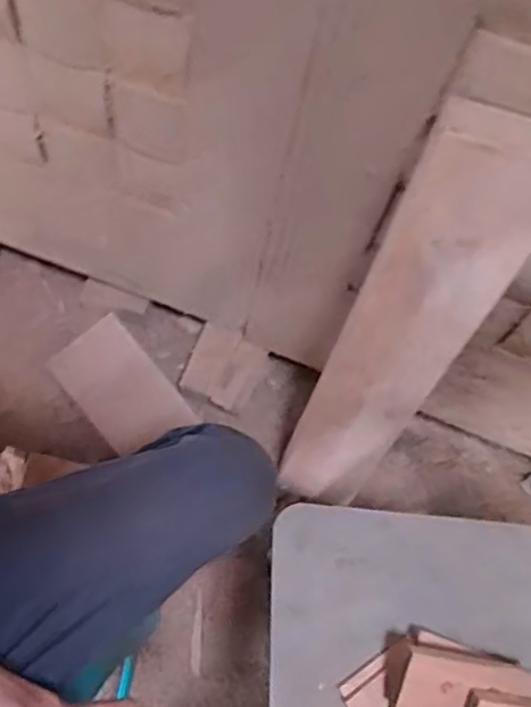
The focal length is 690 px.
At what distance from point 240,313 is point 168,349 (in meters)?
0.169

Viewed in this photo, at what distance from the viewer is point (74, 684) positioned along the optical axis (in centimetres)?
55.6

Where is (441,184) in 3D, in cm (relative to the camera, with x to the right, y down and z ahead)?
(14.7, -14.2, 59.8)

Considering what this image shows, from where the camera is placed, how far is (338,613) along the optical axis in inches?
25.47

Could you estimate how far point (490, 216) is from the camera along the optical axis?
1.990ft

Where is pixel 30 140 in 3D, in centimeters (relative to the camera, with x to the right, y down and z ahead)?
(-30.3, -27.2, 86.2)

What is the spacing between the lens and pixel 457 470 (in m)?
1.112

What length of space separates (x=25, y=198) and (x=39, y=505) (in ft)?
1.934

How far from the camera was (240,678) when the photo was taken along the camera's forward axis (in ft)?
3.249

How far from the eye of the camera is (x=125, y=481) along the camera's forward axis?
1.953 ft

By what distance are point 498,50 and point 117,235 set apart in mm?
600

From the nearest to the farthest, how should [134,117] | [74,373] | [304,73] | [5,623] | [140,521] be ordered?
[5,623] → [140,521] → [304,73] → [134,117] → [74,373]

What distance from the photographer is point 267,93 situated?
69.0 cm

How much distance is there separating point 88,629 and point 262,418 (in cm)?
55.5

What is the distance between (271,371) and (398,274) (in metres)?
0.469

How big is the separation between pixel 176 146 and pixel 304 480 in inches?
19.99

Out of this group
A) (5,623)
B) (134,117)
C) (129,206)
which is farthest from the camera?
(129,206)

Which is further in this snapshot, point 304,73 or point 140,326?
point 140,326

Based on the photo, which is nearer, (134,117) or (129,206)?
(134,117)

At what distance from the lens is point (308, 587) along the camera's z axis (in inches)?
25.57

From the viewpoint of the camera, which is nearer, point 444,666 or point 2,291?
point 444,666

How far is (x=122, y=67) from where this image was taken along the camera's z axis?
70.8 centimetres

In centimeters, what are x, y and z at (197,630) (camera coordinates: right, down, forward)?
(-10.3, 40.9, 100.5)
